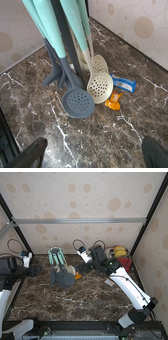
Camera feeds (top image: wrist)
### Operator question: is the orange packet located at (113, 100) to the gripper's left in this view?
nope

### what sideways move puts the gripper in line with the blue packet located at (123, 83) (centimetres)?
Should be 13.1 cm to the right.

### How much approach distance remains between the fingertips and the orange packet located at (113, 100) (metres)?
About 0.304 m.

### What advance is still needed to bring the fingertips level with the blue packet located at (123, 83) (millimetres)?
363 mm ahead.

